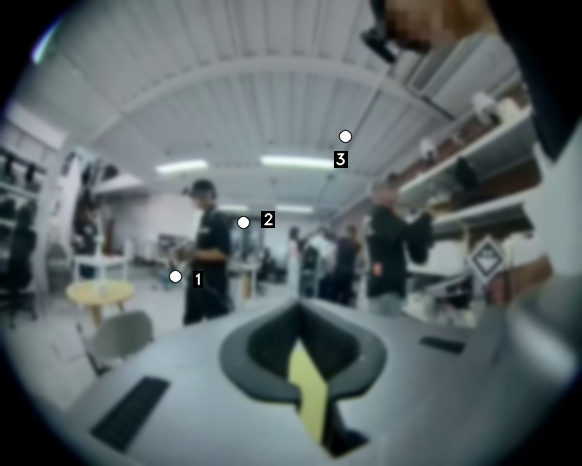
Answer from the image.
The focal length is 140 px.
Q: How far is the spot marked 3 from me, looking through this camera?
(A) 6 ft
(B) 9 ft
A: (A)
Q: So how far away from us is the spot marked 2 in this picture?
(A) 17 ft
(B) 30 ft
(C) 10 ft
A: (A)
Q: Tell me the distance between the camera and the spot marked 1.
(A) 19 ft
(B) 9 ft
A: (B)
